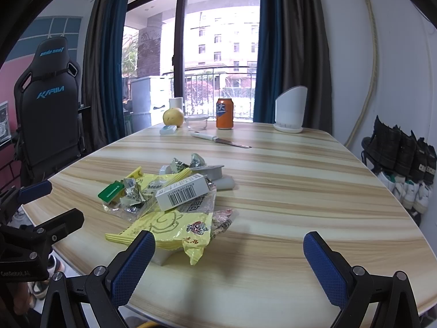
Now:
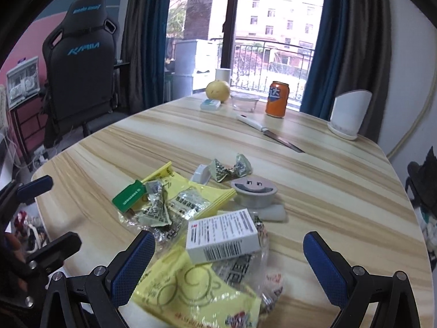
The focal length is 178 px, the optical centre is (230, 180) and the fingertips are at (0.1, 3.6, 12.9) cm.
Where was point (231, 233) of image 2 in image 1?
[186, 182]
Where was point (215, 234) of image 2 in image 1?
[175, 186]
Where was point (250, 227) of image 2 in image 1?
[198, 176]
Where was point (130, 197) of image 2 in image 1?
[112, 192]
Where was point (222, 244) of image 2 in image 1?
[180, 188]
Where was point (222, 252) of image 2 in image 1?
[182, 195]
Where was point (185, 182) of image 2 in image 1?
[153, 176]
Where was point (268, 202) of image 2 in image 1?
[220, 176]
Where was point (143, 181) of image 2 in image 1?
[121, 181]
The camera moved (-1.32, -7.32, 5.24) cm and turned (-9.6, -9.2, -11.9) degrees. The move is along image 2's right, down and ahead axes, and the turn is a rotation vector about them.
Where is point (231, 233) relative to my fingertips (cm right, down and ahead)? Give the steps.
In image 1: (186, 182)
Lens distortion: small
Without the rotation = (186, 182) rotated by (9.6, 9.2, 11.9) degrees = (218, 146)
Disparity in y = 146 - 233 = -87 px
Pixels from centre = 146 - 180 = -34 px
Depth = (focal length * move down - pixels from centre * move ahead) / disparity = (178 * (-7.32) - (-34) * 5.24) / (-87) = (-1302.96 - (-178.16)) / (-87) = -1124.8 / (-87) = 12.9 cm
Right of the camera: about 0.1 cm
Down from the camera: about 4.0 cm
Offset = (right, down, depth) - fingertips = (0.1, 4.0, 12.9) - (0.1, 3.6, 12.9) = (0.0, 0.4, 0.0) cm
Between the fingers? yes
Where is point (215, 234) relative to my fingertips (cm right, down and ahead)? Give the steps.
In image 1: (175, 186)
Lens distortion: small
Without the rotation = (175, 186) rotated by (9.6, 9.2, 11.9) degrees = (207, 148)
Disparity in y = 148 - 234 = -86 px
Pixels from centre = 148 - 180 = -32 px
Depth = (focal length * move down - pixels from centre * move ahead) / disparity = (178 * (-7.32) - (-32) * 5.24) / (-86) = (-1302.96 - (-167.68)) / (-86) = -1135.28 / (-86) = 13.2 cm
Right of the camera = (x - centre x) * depth / focal length = (215 - 230) * 13.2 / 178 = -1.1 cm
Down from the camera = (y - centre y) * depth / focal length = (234 - 180) * 13.2 / 178 = 4.0 cm
Offset = (right, down, depth) - fingertips = (-1.1, 4.0, 13.2) - (0.1, 3.6, 12.9) = (-1.2, 0.4, 0.3) cm
Between the fingers? yes
